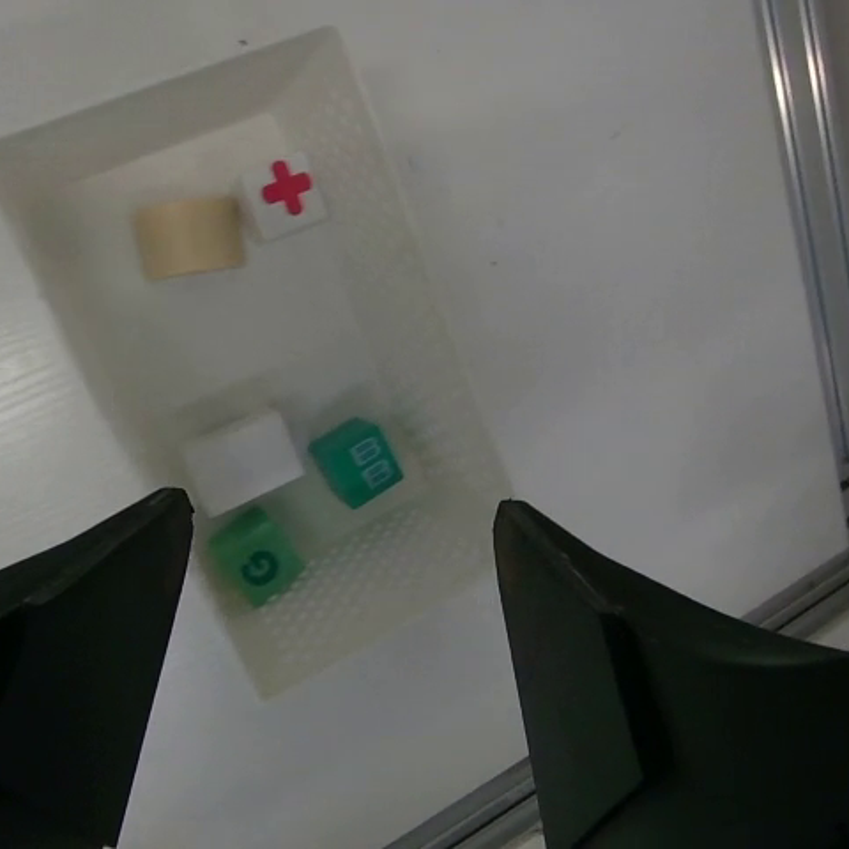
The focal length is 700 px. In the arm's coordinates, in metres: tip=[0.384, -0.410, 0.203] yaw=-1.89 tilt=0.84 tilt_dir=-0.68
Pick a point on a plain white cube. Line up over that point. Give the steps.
Plain white cube: at (239, 464)
Where the gripper would land: (212, 427)
Offset right in the picture ≈ 0.010 m
Offset up in the picture ≈ -0.015 m
Picture right, in the arm's axes = (cos(yaw), sin(yaw)) = (cos(-1.89), sin(-1.89)) = (-0.314, -0.949)
Picture up, in the arm's axes = (-sin(yaw), cos(yaw)) = (0.949, -0.314)
Move = offset right × picture right + offset up × picture up = 0.010 × (-0.314, -0.949) + (-0.015) × (0.949, -0.314) = (-0.017, -0.005) m
Target = tip + move = (0.384, -0.410) + (-0.017, -0.005) = (0.367, -0.415) m
Length of the move = √((-0.017)² + (-0.005)²) = 0.018 m
Lined up to begin with (within 0.02 m)? 0.018 < 0.02, so yes
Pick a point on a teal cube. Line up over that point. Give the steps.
Teal cube: at (359, 460)
Where the gripper would land: (212, 427)
Offset right in the picture ≈ 0.062 m
Offset up in the picture ≈ -0.014 m
Picture right, in the arm's axes = (cos(yaw), sin(yaw)) = (cos(-1.89), sin(-1.89)) = (-0.314, -0.949)
Picture up, in the arm's axes = (-sin(yaw), cos(yaw)) = (0.949, -0.314)
Move = offset right × picture right + offset up × picture up = 0.062 × (-0.314, -0.949) + (-0.014) × (0.949, -0.314) = (-0.033, -0.054) m
Target = tip + move = (0.384, -0.410) + (-0.033, -0.054) = (0.351, -0.464) m
Length of the move = √((-0.033)² + (-0.054)²) = 0.063 m
Lined up to begin with (within 0.02 m)? 0.063 ≥ 0.02, so no
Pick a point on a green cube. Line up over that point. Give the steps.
Green cube: at (257, 556)
Where the gripper would land: (212, 427)
Offset right in the picture ≈ 0.016 m
Offset up in the picture ≈ -0.056 m
Picture right, in the arm's axes = (cos(yaw), sin(yaw)) = (cos(-1.89), sin(-1.89)) = (-0.314, -0.949)
Picture up, in the arm's axes = (-sin(yaw), cos(yaw)) = (0.949, -0.314)
Move = offset right × picture right + offset up × picture up = 0.016 × (-0.314, -0.949) + (-0.056) × (0.949, -0.314) = (-0.058, 0.002) m
Target = tip + move = (0.384, -0.410) + (-0.058, 0.002) = (0.326, -0.408) m
Length of the move = √((-0.058)² + 0.002²) = 0.058 m
Lined up to begin with (within 0.02 m)? 0.058 ≥ 0.02, so no
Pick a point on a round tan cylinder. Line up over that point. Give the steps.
Round tan cylinder: at (190, 236)
Where the gripper would land: (212, 427)
Offset right in the picture ≈ -0.010 m
Offset up in the picture ≈ 0.081 m
Picture right, in the arm's axes = (cos(yaw), sin(yaw)) = (cos(-1.89), sin(-1.89)) = (-0.314, -0.949)
Picture up, in the arm's axes = (-sin(yaw), cos(yaw)) = (0.949, -0.314)
Move = offset right × picture right + offset up × picture up = -0.010 × (-0.314, -0.949) + 0.081 × (0.949, -0.314) = (0.080, -0.016) m
Target = tip + move = (0.384, -0.410) + (0.080, -0.016) = (0.464, -0.426) m
Length of the move = √(0.080² + (-0.016)²) = 0.082 m
Lined up to begin with (within 0.02 m)? 0.082 ≥ 0.02, so no
